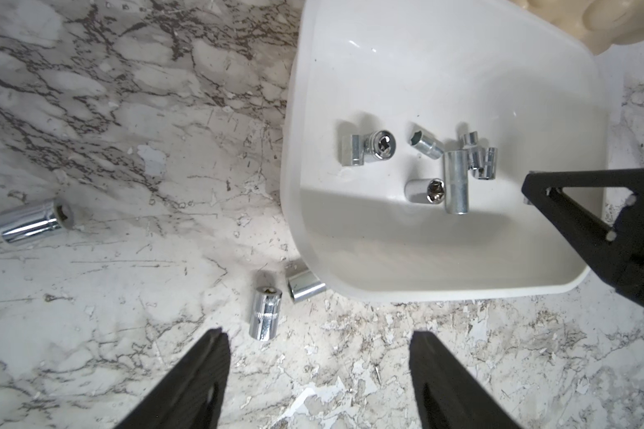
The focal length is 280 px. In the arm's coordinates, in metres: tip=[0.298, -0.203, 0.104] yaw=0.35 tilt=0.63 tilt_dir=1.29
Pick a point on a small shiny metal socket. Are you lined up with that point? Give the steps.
Small shiny metal socket: at (426, 144)
Going straight down, the gripper lands at: (261, 273)
Error right in the image ≈ 0.121 m
Error up in the image ≈ 0.083 m
Image right, in the arm's axes = (cos(yaw), sin(yaw)) = (cos(0.35), sin(0.35)) = (0.939, 0.343)
Image up, in the arm's axes = (-sin(yaw), cos(yaw)) = (-0.343, 0.939)
Move = error right × image right + error up × image up = 0.121 × (0.939, 0.343) + 0.083 × (-0.343, 0.939) = (0.085, 0.119) m
Target = tip + move = (0.298, -0.203) + (0.085, 0.119) = (0.383, -0.084) m
Distance to move = √(0.085² + 0.119²) = 0.146 m
Lined up (within 0.02 m)? 0.146 ≥ 0.02, so no
